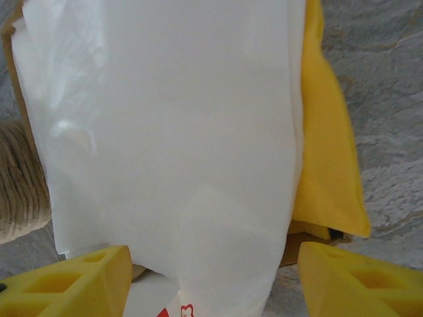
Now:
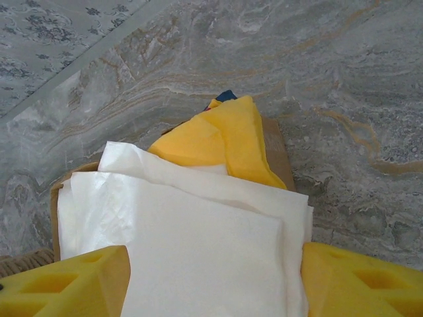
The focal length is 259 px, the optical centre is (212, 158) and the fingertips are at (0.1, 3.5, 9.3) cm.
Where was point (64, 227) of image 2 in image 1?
[25, 76]
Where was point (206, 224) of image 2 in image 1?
out of view
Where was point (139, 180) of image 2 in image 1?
out of view
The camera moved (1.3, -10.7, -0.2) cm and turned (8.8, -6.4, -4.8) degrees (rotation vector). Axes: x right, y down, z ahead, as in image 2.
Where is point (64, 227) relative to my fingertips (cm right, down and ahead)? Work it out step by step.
Match in image 1: (25, 76)
Lens distortion: small
With the camera's turn undone = (25, 76) rotated by (-8.8, 6.4, 4.8) degrees = (77, 110)
Shift in y = 110 − 227 = -117 px
Pixels from centre = 110 − 158 = -48 px
Depth = (focal length × move down − pixels from centre × move ahead) ÷ shift = (259 × (-10.7) − (-48) × (-0.2)) ÷ (-117) = (-2771.3 − 9.6) ÷ (-117) = -2780.9 ÷ (-117) = 23.8 cm
Right of the camera ≈ -13.8 cm
Down from the camera ≈ 6.4 cm
From the fingertips = (right, down, depth) − fingertips = (-13.8, 6.4, 23.8) − (0.1, 3.5, 9.3) = (-13.9, 2.9, 14.5) cm
Between the fingers? no
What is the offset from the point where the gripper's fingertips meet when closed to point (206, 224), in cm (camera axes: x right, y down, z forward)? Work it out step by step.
Match in image 1: out of view, so can't triangulate
Estimated depth ≈ 13.1 cm
Right of the camera = (x − centre x) × depth ÷ focal length = (206 − 212) × 13.1 ÷ 259 = -0.3 cm
Down from the camera = (y − centre y) × depth ÷ focal length = (224 − 158) × 13.1 ÷ 259 = 3.3 cm
From the fingertips = (right, down, depth) − fingertips = (-0.3, 3.3, 13.1) − (0.1, 3.5, 9.3) = (-0.4, -0.2, 3.8) cm
Between the fingers? no
